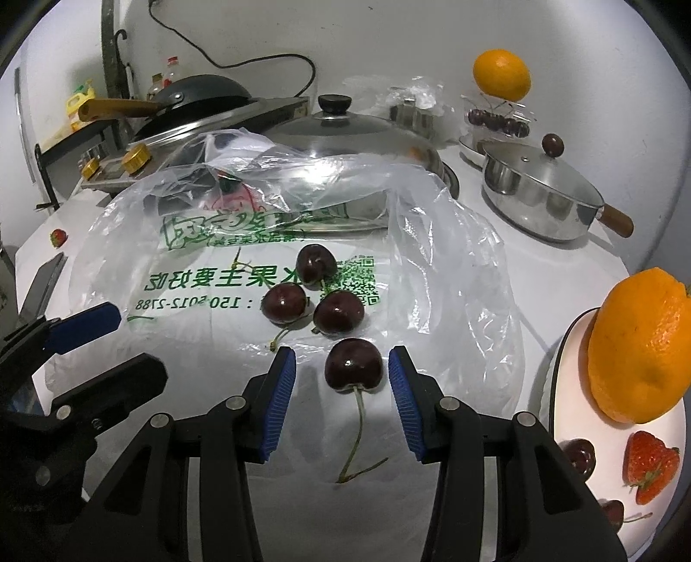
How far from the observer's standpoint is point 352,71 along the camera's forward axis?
44.0cm

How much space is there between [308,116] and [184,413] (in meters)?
0.354

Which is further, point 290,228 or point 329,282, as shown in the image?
point 290,228

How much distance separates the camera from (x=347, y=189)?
175 millimetres

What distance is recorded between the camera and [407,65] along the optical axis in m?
0.394

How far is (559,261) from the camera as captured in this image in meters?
0.207

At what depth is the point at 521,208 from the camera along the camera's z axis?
222 mm

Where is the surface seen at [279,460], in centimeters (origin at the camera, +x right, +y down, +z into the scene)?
(-3.0, 8.6, 10.6)

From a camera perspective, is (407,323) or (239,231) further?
(239,231)

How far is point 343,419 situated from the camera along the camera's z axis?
122mm

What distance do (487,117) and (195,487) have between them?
1.705ft

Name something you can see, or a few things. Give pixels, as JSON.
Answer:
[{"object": "black cable", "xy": [271, 57]}]

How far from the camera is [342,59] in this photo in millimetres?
426

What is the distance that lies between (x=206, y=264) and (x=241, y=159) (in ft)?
0.312

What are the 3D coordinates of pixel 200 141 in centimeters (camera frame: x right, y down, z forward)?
(-12.8, -12.8, 19.1)

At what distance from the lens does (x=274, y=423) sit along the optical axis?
0.078 meters

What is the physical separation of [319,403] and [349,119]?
1.015ft
